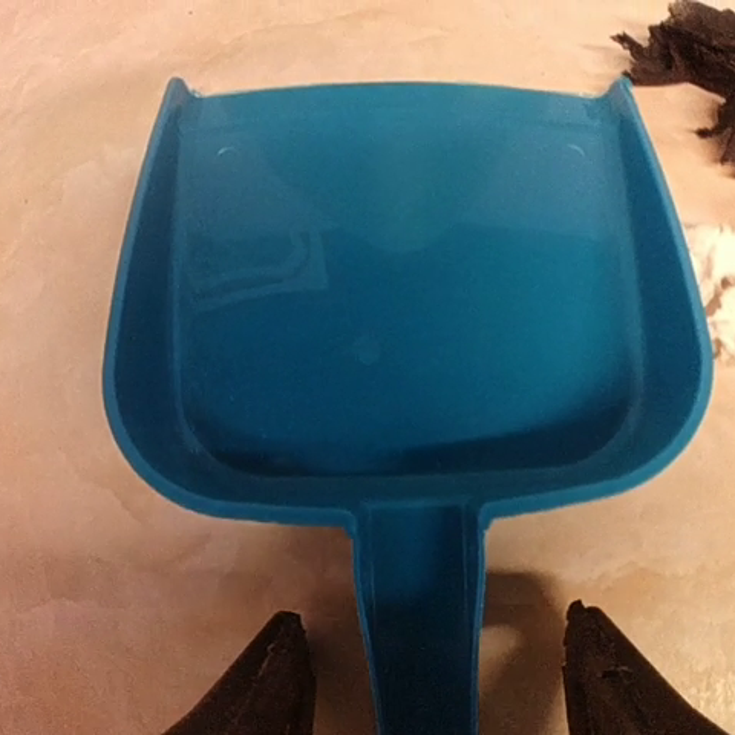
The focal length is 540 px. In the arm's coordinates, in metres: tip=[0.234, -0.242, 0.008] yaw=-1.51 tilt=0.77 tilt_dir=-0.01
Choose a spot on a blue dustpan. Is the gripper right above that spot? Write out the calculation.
Blue dustpan: pixel (408, 320)
Where the gripper would land: (438, 636)
Offset right in the image ~ -0.004 m
Offset up in the image ~ 0.063 m
Image right, in the arm's axes = (cos(yaw), sin(yaw)) = (cos(-1.51), sin(-1.51)) = (0.061, -0.998)
Image up, in the arm's axes = (-sin(yaw), cos(yaw)) = (0.998, 0.061)
Move = offset right * image right + offset up * image up = -0.004 * (0.061, -0.998) + 0.063 * (0.998, 0.061) = (0.063, 0.008) m
Target = tip + move = (0.234, -0.242) + (0.063, 0.008) = (0.297, -0.234) m
Distance to move = sqrt(0.063**2 + 0.008**2) = 0.064 m
Lined up (within 0.02 m)? 0.064 >= 0.02, so no
